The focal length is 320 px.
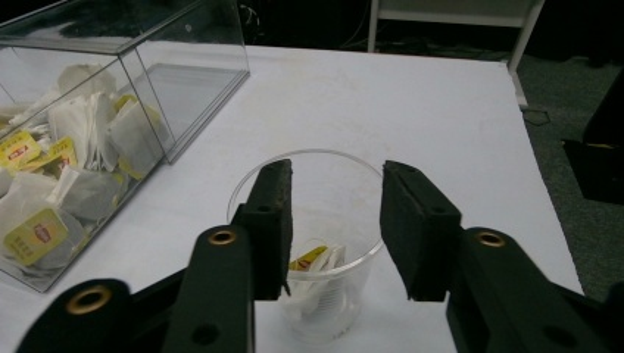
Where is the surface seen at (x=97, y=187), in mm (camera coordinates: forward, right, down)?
(239, -161, 9)

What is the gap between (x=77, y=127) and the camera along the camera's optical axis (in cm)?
24.2

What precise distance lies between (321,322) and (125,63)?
223 mm

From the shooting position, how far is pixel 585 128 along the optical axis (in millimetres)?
1341

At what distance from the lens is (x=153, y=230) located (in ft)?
0.821

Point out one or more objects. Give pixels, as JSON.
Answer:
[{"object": "tea bag", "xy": [317, 265]}]

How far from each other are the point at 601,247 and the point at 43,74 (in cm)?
132.0

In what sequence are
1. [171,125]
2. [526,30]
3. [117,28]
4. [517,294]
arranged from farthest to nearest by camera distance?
[526,30]
[117,28]
[171,125]
[517,294]

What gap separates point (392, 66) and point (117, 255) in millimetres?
372

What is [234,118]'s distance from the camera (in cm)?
35.4

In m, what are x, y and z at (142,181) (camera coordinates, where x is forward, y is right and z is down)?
(0.284, -0.151, 0.005)

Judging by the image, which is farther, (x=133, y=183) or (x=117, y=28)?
(x=117, y=28)

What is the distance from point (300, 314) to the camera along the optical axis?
16.1 centimetres

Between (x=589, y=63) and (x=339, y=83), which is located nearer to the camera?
(x=339, y=83)

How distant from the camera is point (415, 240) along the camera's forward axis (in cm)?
7.7

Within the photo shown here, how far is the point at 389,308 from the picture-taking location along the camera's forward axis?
0.197m

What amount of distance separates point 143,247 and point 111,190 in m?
0.054

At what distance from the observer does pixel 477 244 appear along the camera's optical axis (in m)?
0.066
